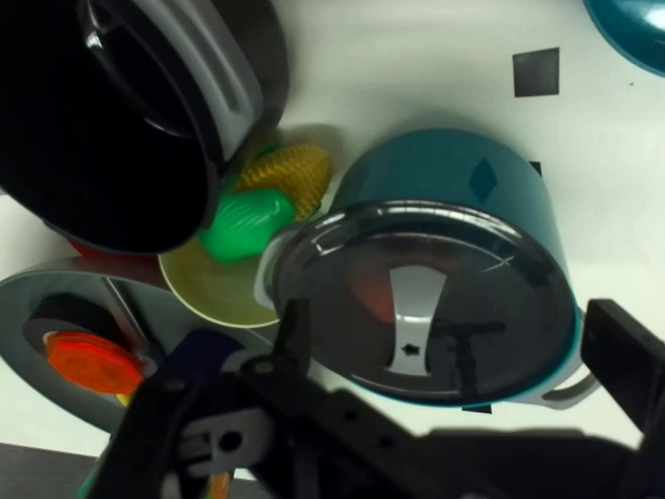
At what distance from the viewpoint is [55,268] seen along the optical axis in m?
0.28

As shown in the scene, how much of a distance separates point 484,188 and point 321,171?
0.09 m

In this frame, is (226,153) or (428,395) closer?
(226,153)

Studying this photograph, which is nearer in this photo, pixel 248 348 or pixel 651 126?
pixel 651 126

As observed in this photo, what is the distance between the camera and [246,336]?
35.1cm

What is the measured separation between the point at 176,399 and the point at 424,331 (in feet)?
0.33

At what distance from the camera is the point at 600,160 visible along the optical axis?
0.762ft

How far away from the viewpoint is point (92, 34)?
23.0 centimetres

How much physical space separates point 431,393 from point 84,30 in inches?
8.76

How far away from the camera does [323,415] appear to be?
0.09 meters

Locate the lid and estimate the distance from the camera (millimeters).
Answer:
(420, 308), 179 millimeters

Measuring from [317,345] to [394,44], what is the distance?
13.4 cm

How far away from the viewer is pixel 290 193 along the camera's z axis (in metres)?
0.24

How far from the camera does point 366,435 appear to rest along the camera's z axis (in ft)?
0.28

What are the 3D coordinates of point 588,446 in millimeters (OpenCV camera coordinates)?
(47, 36, 91)

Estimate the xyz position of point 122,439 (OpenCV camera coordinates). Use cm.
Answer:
(-3.8, 3.5, 9.3)

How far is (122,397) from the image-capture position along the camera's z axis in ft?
1.43

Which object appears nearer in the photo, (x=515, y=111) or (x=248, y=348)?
(x=515, y=111)
